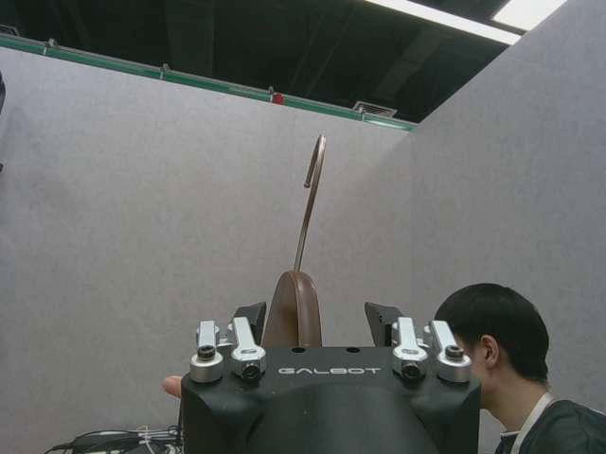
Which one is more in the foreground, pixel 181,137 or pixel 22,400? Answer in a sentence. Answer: Pixel 22,400 is in front.
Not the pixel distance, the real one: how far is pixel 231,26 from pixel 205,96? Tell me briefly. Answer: Around 9.2 ft.
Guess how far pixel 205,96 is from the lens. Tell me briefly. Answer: Maybe 5.5 ft.
